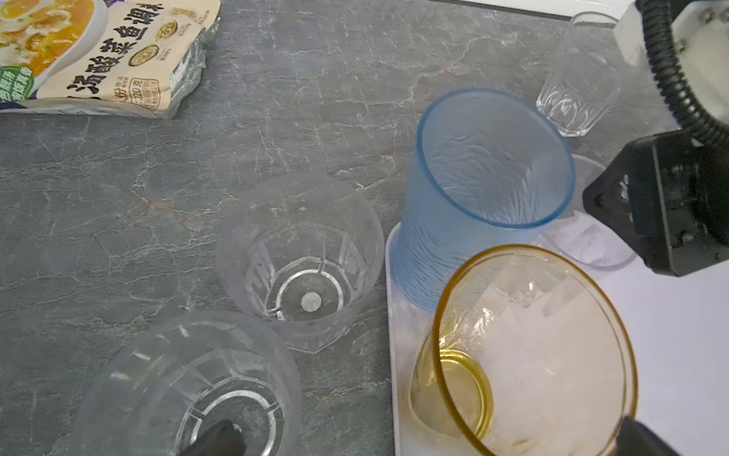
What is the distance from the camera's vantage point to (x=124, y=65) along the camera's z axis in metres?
0.34

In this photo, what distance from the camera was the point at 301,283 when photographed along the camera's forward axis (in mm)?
300

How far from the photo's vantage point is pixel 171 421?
0.26 meters

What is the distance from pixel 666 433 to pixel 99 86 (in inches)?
19.19

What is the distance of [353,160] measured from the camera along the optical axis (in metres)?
0.35

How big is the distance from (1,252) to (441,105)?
29.7cm

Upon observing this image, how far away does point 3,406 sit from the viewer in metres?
0.26

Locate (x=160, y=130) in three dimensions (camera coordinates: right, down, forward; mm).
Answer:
(-162, -75, 352)

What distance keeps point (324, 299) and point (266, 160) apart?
12.5 cm

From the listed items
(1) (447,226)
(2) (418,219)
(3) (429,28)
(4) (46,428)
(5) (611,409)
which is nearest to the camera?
(5) (611,409)

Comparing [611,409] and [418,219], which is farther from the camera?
[418,219]

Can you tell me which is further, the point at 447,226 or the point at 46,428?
the point at 46,428

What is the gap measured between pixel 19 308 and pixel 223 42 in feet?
0.84

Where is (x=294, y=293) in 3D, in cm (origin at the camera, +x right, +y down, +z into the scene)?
(-4.7, 4.3, 29.7)

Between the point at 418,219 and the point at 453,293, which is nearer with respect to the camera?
the point at 453,293

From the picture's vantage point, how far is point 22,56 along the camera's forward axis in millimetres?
345

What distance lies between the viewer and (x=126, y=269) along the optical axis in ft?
0.98

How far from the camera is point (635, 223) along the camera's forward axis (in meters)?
0.19

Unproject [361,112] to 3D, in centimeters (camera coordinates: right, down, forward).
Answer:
(-0.1, -10.5, 38.2)

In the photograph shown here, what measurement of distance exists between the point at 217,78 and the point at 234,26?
70mm

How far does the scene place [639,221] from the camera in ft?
0.60

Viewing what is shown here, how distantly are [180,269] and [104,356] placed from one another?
0.201ft

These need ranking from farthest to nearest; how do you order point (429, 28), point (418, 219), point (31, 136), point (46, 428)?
point (429, 28)
point (31, 136)
point (46, 428)
point (418, 219)
